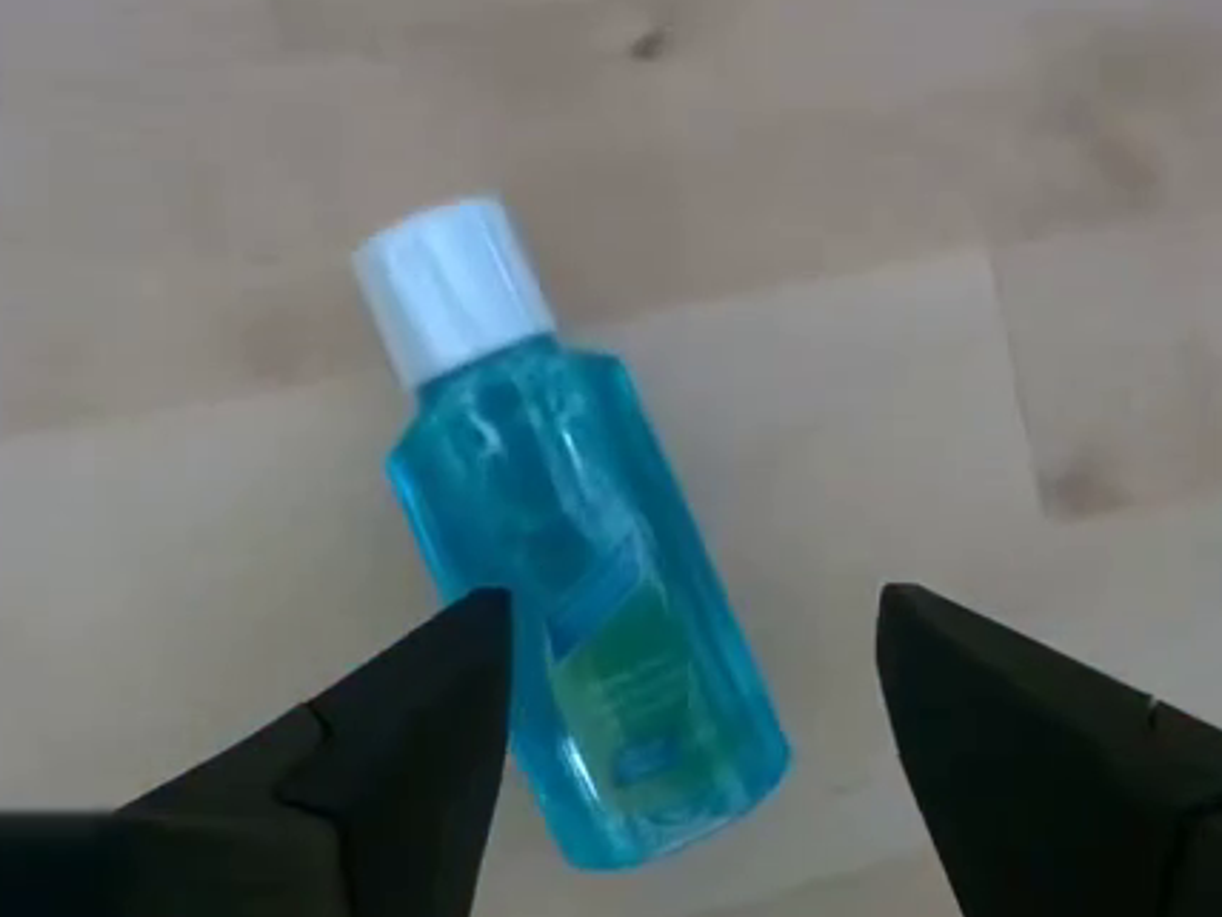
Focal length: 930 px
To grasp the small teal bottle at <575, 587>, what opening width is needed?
~3.7 centimetres
